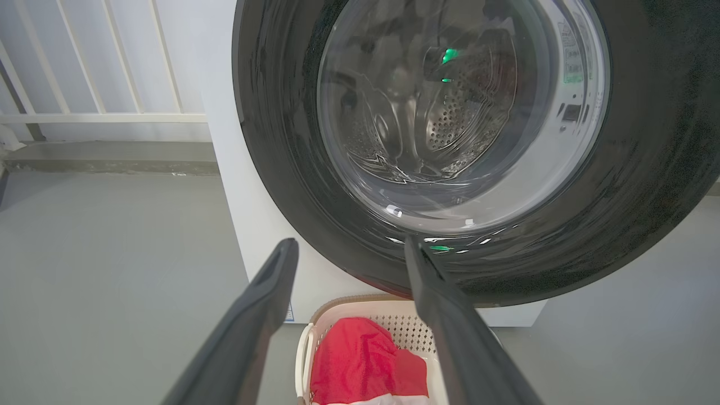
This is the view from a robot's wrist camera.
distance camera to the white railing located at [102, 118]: 42.7 in
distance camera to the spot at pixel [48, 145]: 44.1 in
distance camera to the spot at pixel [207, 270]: 25.9 in
